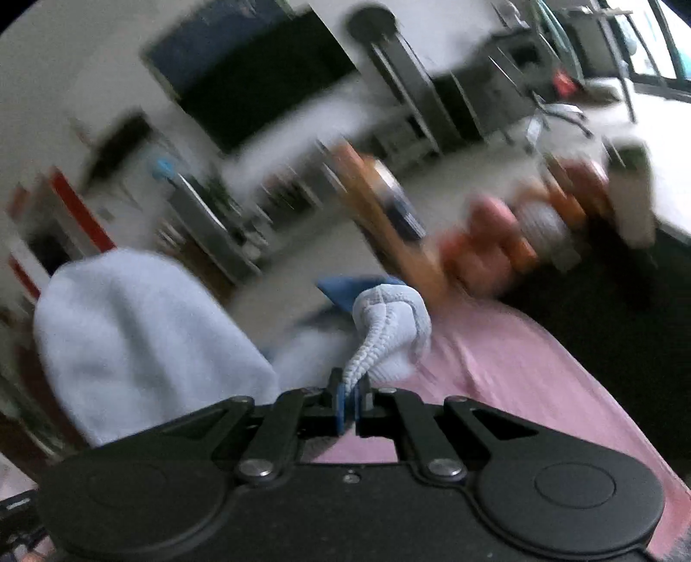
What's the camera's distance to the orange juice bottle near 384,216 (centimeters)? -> About 42.3 cm.
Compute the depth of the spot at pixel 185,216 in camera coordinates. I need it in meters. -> About 2.109 m.
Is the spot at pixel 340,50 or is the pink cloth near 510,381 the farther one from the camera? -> The spot at pixel 340,50.
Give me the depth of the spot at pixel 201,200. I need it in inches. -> About 82.4 in.
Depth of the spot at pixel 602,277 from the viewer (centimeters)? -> About 36.9 cm.
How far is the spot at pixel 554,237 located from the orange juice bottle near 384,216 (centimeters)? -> About 26.2 cm.
